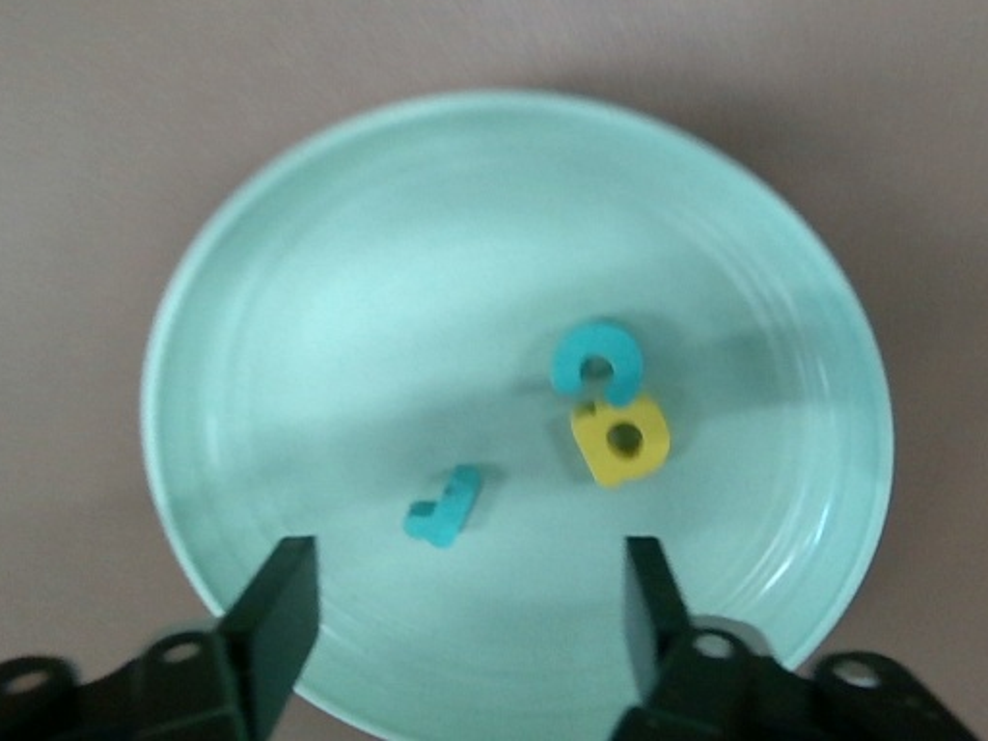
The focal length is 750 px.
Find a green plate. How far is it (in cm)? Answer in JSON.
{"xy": [396, 296], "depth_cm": 20.5}
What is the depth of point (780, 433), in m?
0.202
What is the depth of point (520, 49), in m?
0.190
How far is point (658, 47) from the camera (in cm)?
18.7
